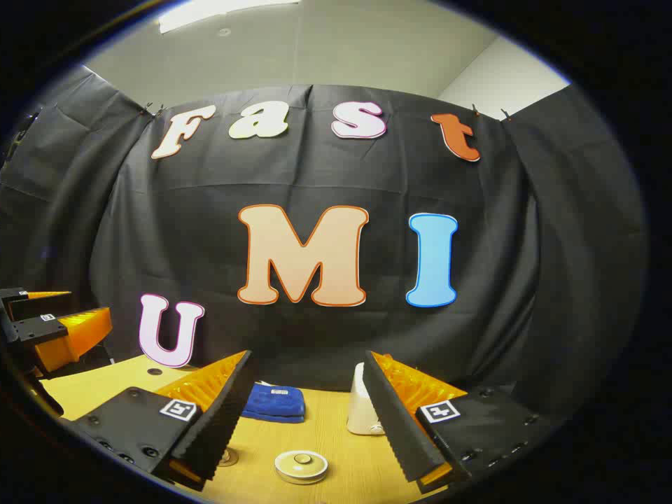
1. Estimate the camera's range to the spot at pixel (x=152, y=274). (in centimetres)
Depth: 59.1 cm.
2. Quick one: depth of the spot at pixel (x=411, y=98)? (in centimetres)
Roughly 77.3 cm.
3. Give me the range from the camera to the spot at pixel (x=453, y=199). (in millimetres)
669 mm from the camera.
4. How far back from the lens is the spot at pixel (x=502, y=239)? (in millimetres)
It's 623 mm away.
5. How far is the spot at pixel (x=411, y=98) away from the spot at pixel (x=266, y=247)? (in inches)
Just about 39.2 in.
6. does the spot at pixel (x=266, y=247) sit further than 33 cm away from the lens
yes
